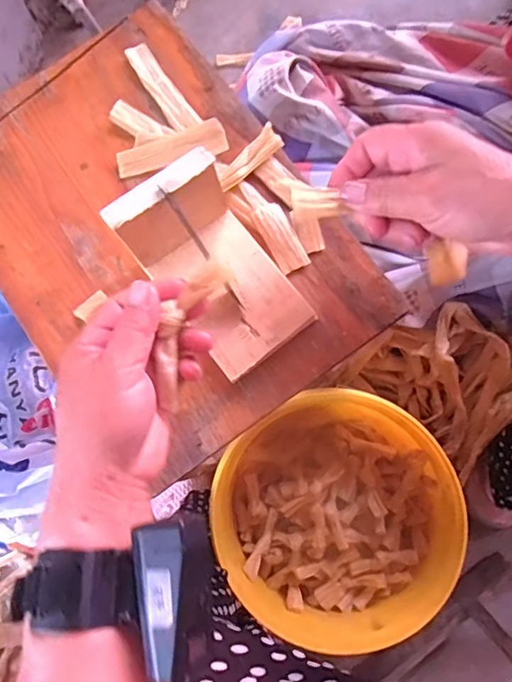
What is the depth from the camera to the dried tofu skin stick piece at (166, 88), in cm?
41.7
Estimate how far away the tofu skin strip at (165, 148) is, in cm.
40.2
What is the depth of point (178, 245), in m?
0.306
